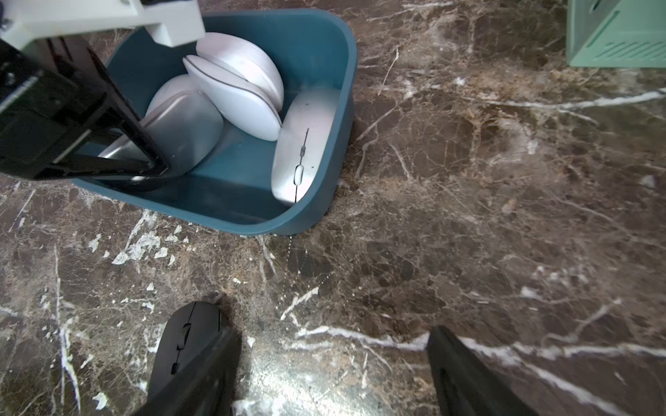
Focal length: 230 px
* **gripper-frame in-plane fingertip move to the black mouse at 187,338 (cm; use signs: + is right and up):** -11, -7
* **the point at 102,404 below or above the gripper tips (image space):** below
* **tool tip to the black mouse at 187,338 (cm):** 14
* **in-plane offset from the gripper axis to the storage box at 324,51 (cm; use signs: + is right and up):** -1, 11
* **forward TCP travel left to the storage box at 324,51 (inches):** 7
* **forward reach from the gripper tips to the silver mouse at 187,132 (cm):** 15
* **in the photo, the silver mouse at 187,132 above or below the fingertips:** above
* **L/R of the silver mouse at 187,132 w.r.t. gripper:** left
